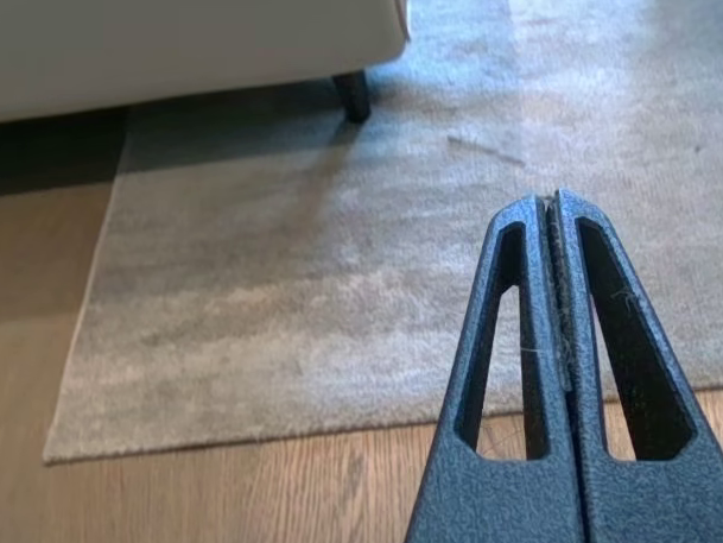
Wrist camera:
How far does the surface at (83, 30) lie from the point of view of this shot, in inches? 35
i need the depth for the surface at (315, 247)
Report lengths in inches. 38
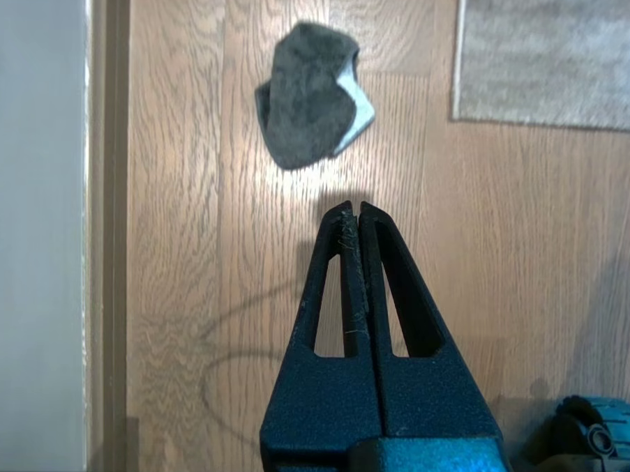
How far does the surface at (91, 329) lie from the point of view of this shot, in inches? 21
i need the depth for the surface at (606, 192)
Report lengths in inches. 23
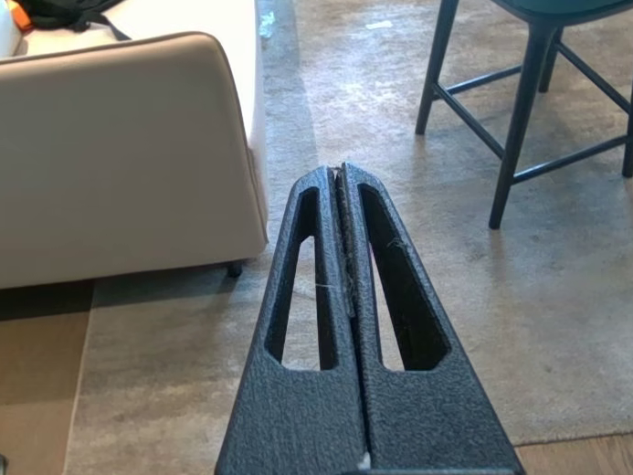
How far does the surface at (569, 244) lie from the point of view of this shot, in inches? 53
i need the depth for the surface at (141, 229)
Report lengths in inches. 44
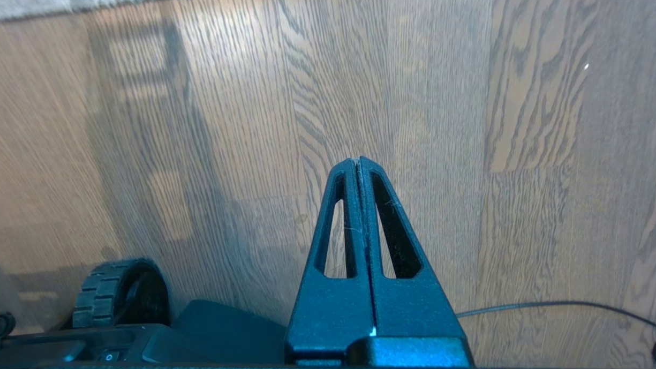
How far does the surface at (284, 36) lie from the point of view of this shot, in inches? 17
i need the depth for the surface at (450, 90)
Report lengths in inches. 17
